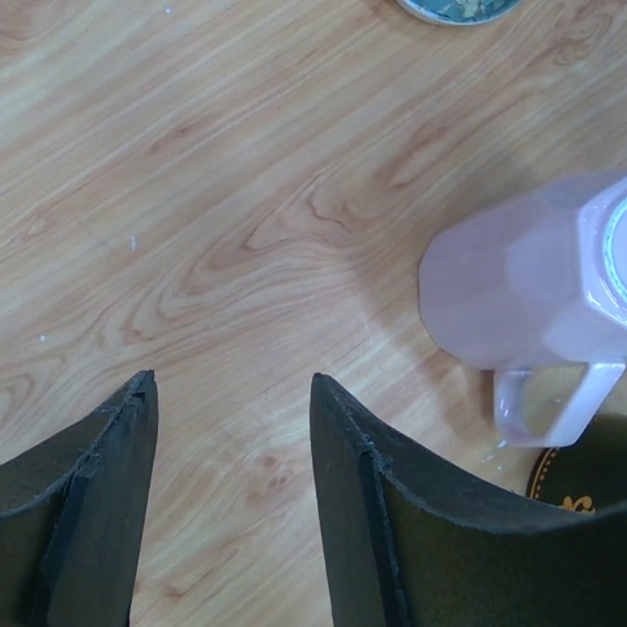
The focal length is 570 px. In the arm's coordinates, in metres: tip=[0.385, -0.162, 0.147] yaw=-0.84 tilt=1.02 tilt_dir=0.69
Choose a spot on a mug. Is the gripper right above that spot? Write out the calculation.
Mug: at (579, 274)
Spot straight below the gripper: (214, 387)
Error right in the image ≈ 0.120 m
Error up in the image ≈ 0.039 m
Image right, in the arm's axes = (cos(yaw), sin(yaw)) = (cos(-0.84), sin(-0.84)) = (0.667, -0.745)
Image up, in the arm's axes = (-sin(yaw), cos(yaw)) = (0.745, 0.667)
Move = error right × image right + error up × image up = 0.120 × (0.667, -0.745) + 0.039 × (0.745, 0.667) = (0.109, -0.063) m
Goal = tip + move = (0.385, -0.162) + (0.109, -0.063) = (0.494, -0.225) m
Length of the move = √(0.109² + (-0.063)²) = 0.126 m
Lined up (within 0.02 m)? 0.126 ≥ 0.02, so no
